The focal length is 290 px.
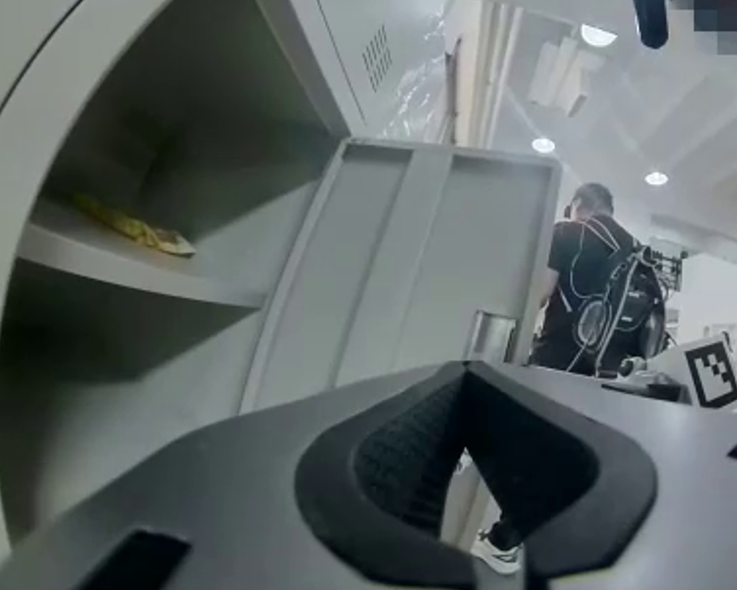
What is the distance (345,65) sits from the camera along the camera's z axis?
0.26 m

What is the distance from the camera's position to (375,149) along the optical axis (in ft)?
1.09

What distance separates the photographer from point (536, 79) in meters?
3.21

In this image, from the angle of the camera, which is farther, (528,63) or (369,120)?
(528,63)

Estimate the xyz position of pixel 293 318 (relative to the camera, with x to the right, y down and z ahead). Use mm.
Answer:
(-84, 27, 352)

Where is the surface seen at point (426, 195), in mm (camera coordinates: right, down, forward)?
(61, -110, 312)

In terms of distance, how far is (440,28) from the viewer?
1.948ft

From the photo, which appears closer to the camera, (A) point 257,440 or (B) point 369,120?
(A) point 257,440

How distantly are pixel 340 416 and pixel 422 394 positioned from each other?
0.03m

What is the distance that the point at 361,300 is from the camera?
1.082ft

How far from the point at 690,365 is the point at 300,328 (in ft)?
1.23

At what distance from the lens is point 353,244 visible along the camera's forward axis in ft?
1.10

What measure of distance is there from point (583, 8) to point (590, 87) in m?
3.38

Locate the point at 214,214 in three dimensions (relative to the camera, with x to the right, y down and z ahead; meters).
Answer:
(-0.233, -0.107, 0.434)

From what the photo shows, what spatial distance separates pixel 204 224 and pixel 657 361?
0.57 m

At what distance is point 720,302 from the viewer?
3431 mm

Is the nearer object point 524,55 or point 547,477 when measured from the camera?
point 547,477

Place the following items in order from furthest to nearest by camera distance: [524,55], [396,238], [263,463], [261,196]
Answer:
[524,55] > [261,196] > [396,238] > [263,463]

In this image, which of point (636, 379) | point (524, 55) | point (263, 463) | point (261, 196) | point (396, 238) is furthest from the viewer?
point (524, 55)

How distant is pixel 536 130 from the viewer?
4.16 meters

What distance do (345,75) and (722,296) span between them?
7.64 meters

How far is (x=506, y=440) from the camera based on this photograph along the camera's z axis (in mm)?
85

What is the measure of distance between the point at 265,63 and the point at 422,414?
31.8 cm
